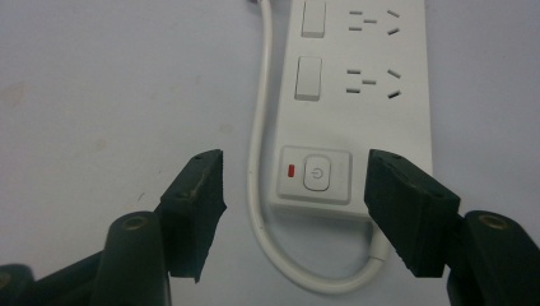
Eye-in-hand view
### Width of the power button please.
1.2 centimetres.

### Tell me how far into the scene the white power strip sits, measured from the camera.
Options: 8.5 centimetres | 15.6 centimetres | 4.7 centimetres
15.6 centimetres

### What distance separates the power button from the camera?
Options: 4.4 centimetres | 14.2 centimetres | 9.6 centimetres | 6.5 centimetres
14.2 centimetres

